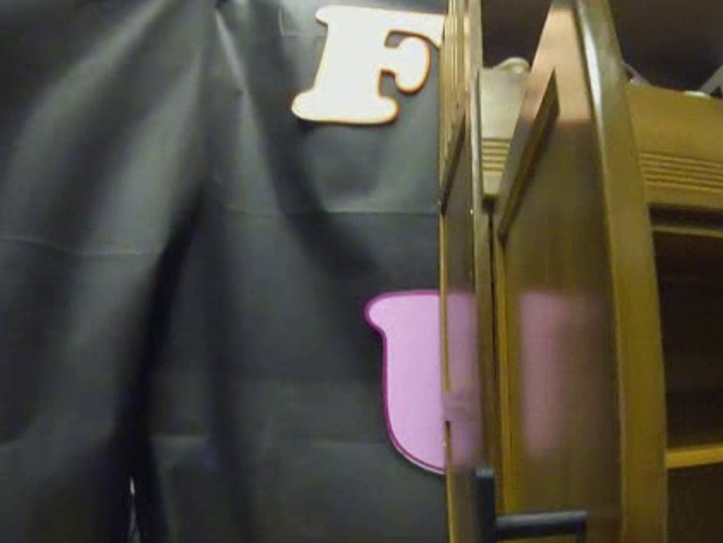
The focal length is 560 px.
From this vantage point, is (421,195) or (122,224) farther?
(421,195)

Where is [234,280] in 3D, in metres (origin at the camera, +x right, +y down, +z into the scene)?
(-0.183, 0.011, 0.776)

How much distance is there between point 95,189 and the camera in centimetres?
55.9

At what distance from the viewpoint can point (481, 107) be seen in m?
0.427

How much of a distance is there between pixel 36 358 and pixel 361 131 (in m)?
0.588

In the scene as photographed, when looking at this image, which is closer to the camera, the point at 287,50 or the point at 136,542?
the point at 136,542

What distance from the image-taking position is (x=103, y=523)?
0.460 meters

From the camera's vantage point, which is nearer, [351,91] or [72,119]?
[72,119]

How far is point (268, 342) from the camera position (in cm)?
75.5

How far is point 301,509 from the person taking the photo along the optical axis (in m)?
0.694

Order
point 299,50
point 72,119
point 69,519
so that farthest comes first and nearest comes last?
1. point 299,50
2. point 72,119
3. point 69,519

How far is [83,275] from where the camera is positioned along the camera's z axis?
52.0 cm

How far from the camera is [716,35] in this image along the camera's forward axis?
720 millimetres

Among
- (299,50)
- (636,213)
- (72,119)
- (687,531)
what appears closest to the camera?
(636,213)

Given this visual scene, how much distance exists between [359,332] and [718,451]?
1.671ft

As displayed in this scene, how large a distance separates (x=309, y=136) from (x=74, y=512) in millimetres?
658

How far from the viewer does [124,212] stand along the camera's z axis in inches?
23.20

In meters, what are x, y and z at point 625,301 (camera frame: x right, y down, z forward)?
(0.082, 0.009, 0.158)

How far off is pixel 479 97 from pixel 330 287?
415 mm

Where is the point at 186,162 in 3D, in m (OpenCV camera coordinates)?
(-0.239, -0.170, 0.703)

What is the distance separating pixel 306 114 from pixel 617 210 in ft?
2.446

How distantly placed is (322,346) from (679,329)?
1.733ft

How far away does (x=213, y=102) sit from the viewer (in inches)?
32.33
